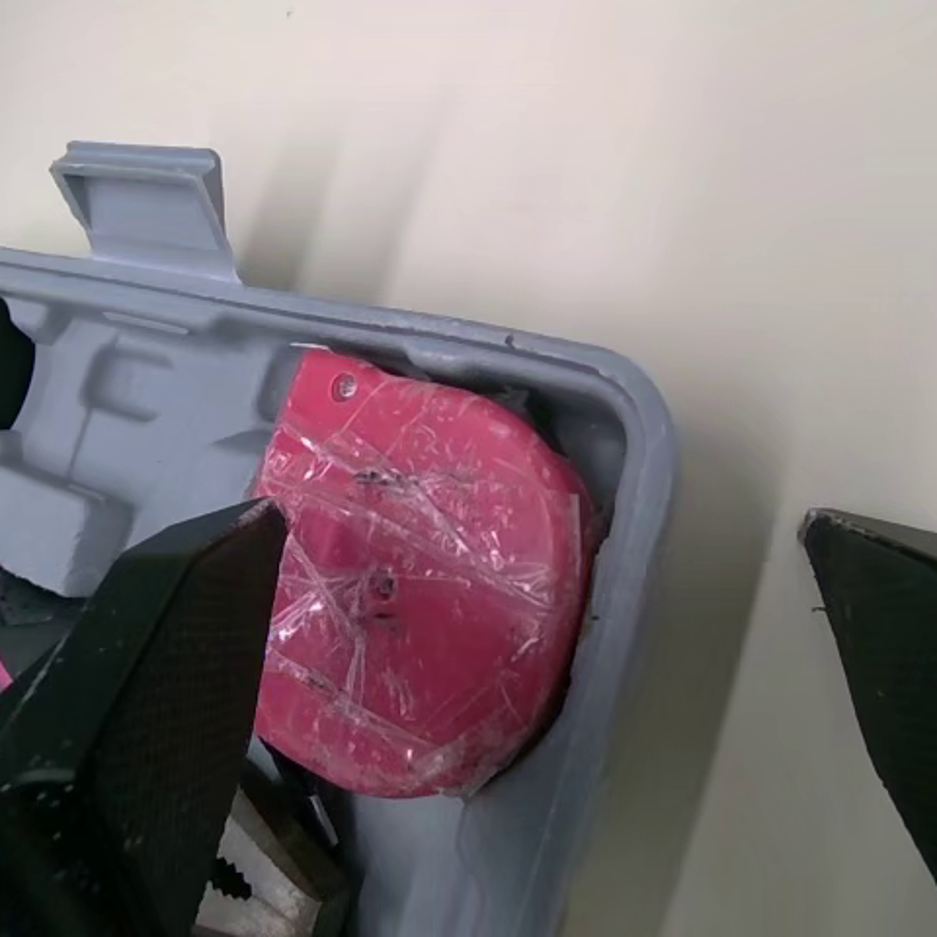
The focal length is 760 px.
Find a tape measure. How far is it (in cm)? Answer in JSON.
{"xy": [412, 569], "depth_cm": 10.7}
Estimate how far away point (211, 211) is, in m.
0.126
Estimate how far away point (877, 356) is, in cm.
10.6
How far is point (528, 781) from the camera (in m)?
0.096
